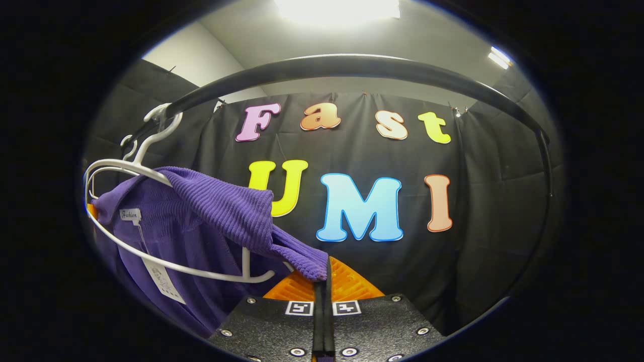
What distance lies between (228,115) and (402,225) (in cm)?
135.5

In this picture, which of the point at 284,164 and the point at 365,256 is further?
the point at 284,164

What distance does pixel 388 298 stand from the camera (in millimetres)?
63

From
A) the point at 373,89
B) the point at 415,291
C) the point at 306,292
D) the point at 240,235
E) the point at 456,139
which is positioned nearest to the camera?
the point at 306,292

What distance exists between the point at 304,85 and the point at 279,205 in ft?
7.880

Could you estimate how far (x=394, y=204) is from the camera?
62.3 centimetres

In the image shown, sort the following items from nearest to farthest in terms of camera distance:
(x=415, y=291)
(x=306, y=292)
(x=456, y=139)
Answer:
(x=306, y=292), (x=415, y=291), (x=456, y=139)

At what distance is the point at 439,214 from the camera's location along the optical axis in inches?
23.16

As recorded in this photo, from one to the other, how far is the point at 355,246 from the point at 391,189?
0.307 meters

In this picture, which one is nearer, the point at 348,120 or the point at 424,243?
the point at 424,243

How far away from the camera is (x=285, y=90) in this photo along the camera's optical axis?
7.326 ft

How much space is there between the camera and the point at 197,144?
2.869ft

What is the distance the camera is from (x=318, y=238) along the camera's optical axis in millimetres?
610

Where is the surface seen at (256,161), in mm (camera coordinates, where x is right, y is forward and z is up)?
(-359, 803, 145)

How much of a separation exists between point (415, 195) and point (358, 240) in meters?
0.335

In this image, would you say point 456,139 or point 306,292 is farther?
point 456,139

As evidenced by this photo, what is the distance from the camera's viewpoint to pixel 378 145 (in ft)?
2.416

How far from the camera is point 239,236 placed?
10.7 cm

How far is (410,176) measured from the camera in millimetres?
662

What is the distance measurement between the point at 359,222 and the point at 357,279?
1.762 ft

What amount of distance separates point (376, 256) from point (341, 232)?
185 millimetres

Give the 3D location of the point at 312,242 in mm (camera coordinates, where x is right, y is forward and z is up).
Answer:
(-46, 609, -262)

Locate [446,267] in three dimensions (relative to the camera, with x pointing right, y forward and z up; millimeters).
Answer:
(615, 523, -469)
